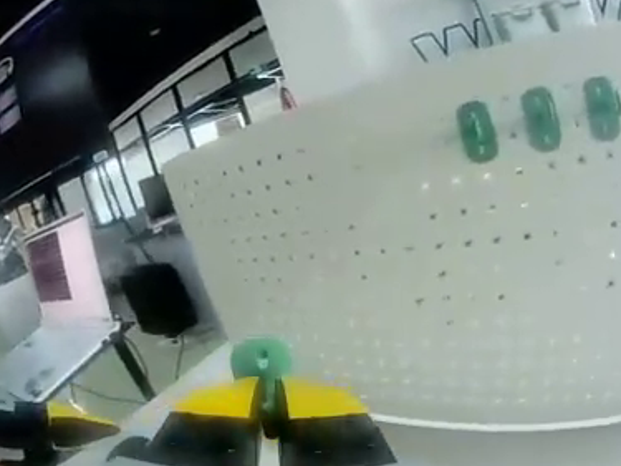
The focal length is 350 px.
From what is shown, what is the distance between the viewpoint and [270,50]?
346.4 centimetres

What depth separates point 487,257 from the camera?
26.1cm

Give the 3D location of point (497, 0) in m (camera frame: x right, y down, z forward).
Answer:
(1.386, -1.567, 1.801)

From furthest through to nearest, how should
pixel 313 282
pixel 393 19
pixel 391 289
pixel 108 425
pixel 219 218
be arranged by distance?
pixel 393 19 → pixel 219 218 → pixel 313 282 → pixel 391 289 → pixel 108 425

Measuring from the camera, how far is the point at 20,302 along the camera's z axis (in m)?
2.85

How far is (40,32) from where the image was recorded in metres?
0.41

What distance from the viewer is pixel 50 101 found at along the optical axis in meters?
0.45

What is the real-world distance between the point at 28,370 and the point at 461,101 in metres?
0.81

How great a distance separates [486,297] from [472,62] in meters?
0.19

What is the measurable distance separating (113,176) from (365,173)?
242.26 inches

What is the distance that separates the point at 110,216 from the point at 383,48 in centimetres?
509.9

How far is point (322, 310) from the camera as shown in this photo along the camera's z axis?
373 millimetres

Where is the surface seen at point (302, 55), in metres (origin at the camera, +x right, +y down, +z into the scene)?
(-0.035, -1.427, 2.581)

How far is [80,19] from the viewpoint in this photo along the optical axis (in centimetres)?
42.0

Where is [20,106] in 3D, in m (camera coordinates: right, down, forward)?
(-0.527, -0.229, 0.449)

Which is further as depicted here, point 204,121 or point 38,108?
point 204,121

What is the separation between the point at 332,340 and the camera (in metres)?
0.38

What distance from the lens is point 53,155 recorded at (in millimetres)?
475

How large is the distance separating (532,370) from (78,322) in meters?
0.81

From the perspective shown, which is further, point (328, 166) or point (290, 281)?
point (290, 281)

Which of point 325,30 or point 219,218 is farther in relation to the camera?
point 325,30

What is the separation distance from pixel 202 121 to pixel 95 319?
13.649 ft

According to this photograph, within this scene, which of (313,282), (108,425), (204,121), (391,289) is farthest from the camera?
(204,121)
